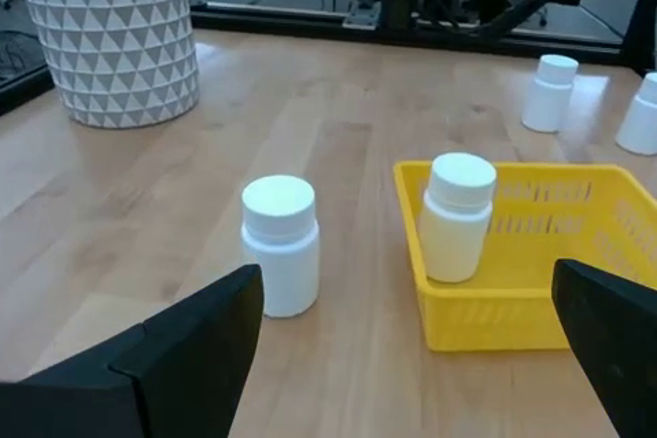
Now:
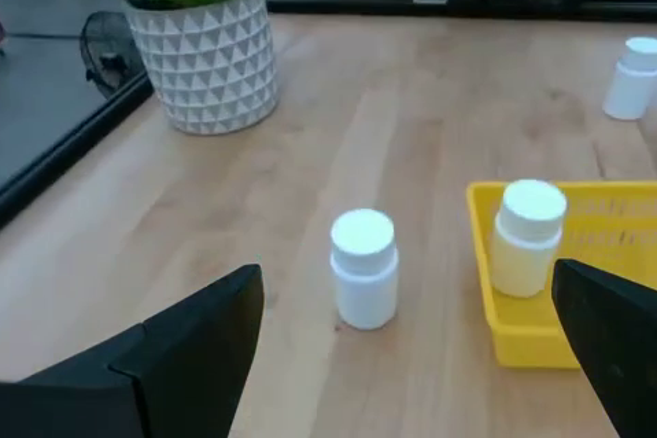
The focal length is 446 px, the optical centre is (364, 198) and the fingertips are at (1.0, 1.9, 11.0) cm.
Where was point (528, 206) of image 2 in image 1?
[458, 173]
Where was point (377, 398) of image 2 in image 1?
[293, 388]
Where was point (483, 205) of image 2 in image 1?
[411, 183]
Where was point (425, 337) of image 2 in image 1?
[350, 324]
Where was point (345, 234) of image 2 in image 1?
[260, 196]
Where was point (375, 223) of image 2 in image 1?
[294, 187]
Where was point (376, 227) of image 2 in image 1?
[295, 190]
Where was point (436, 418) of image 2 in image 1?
[361, 407]
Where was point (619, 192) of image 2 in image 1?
[543, 175]
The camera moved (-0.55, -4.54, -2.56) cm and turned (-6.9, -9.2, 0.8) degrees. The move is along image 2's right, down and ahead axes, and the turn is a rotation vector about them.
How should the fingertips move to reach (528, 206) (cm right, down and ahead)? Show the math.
Same point in image 1: (458, 173)
Lens distortion: small
Without the rotation = (458, 173) rotated by (6.9, 9.2, -0.8) degrees = (537, 114)
Disparity in y = 114 - 206 = -92 px
Pixels from centre = 114 - 198 = -84 px
Depth = (focal length * move down - pixels from centre * move ahead) / disparity = (446 * (-4.54) - (-84) * (-2.56)) / (-92) = (-2024.84 - 215.04) / (-92) = -2239.88 / (-92) = 24.3 cm
Right of the camera = (x - centre x) * depth / focal length = (528 - 364) * 24.3 / 446 = 8.9 cm
Down from the camera = (y - centre y) * depth / focal length = (206 - 198) * 24.3 / 446 = 0.4 cm
Offset = (right, down, depth) - fingertips = (8.9, 0.4, 24.3) - (1.0, 1.9, 11.0) = (7.9, -1.5, 13.3) cm
Would closing now pinch that exact spot? no
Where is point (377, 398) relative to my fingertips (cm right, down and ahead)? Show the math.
Same point in image 1: (293, 388)
Lens distortion: small
Without the rotation = (293, 388) rotated by (6.9, 9.2, -0.8) degrees = (369, 326)
Disparity in y = 326 - 398 = -72 px
Pixels from centre = 326 - 198 = 128 px
Depth = (focal length * move down - pixels from centre * move ahead) / disparity = (446 * (-4.54) - 128 * (-2.56)) / (-72) = (-2024.84 - (-327.68)) / (-72) = -1697.16 / (-72) = 23.6 cm
Right of the camera = (x - centre x) * depth / focal length = (377 - 364) * 23.6 / 446 = 0.7 cm
Down from the camera = (y - centre y) * depth / focal length = (398 - 198) * 23.6 / 446 = 10.6 cm
Offset = (right, down, depth) - fingertips = (0.7, 10.6, 23.6) - (1.0, 1.9, 11.0) = (-0.3, 8.7, 12.6) cm
Would closing now pinch that exact spot? no
